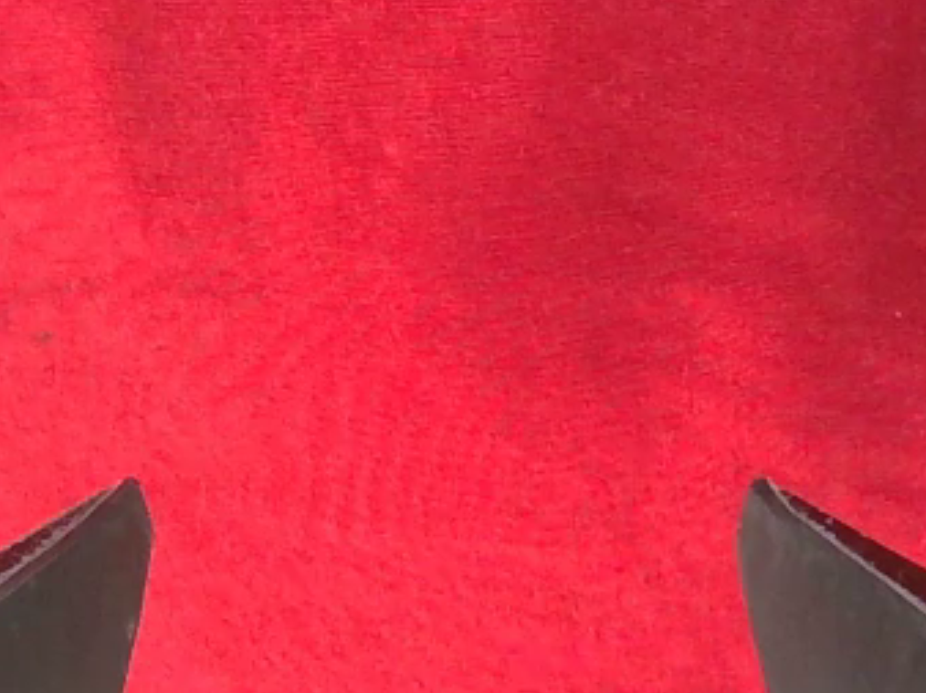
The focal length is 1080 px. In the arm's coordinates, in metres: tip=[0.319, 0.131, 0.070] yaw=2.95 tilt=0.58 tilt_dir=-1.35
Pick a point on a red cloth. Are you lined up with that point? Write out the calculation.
Red cloth: at (461, 138)
Going straight down, the gripper lands at: (522, 375)
Offset right in the picture ≈ -0.012 m
Offset up in the picture ≈ 0.045 m
Picture right, in the arm's axes = (cos(yaw), sin(yaw)) = (cos(2.95), sin(2.95)) = (-0.982, 0.190)
Picture up, in the arm's axes = (-sin(yaw), cos(yaw)) = (-0.190, -0.982)
Move = offset right · picture right + offset up · picture up = -0.012 · (-0.982, 0.190) + 0.045 · (-0.190, -0.982) = (0.003, -0.046) m
Target = tip + move = (0.319, 0.131) + (0.003, -0.046) = (0.322, 0.085) m
Distance to move = √(0.003² + (-0.046)²) = 0.046 m
Lined up (within 0.02 m)? 0.046 ≥ 0.02, so no
